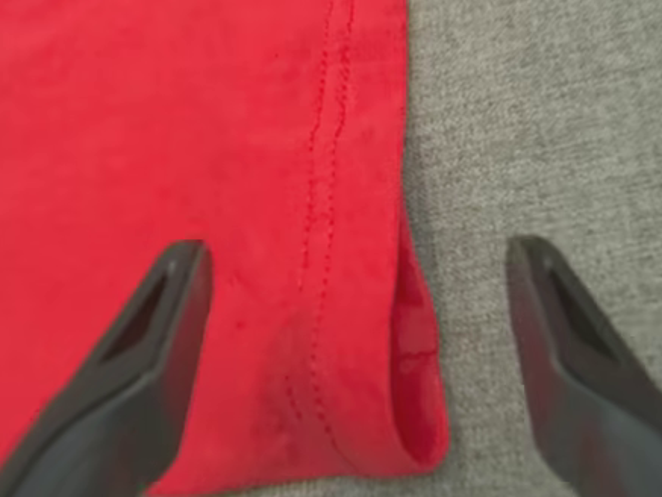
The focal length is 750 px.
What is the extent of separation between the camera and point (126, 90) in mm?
173

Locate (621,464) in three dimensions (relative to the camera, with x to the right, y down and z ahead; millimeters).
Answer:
(28, 21, 73)

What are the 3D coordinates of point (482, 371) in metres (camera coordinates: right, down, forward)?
(0.025, 0.020, 0.124)

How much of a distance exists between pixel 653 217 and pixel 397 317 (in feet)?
0.15

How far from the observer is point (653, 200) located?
0.12m

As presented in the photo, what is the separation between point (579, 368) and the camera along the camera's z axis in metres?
0.08

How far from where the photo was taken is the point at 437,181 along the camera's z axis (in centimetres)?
13.9

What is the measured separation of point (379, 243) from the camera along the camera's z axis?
0.13 m

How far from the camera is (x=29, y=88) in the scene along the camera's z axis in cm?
18.5

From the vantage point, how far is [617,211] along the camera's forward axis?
12.5cm

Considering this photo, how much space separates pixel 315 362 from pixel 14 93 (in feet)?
0.38

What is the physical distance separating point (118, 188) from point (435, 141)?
0.07m

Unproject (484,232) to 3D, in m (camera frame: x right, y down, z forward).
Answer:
(0.027, -0.003, 0.132)

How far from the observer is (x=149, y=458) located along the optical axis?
0.08 metres

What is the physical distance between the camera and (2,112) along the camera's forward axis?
0.608 feet

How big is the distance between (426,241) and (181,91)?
0.07 metres

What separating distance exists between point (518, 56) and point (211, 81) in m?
0.07

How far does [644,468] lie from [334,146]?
0.285ft
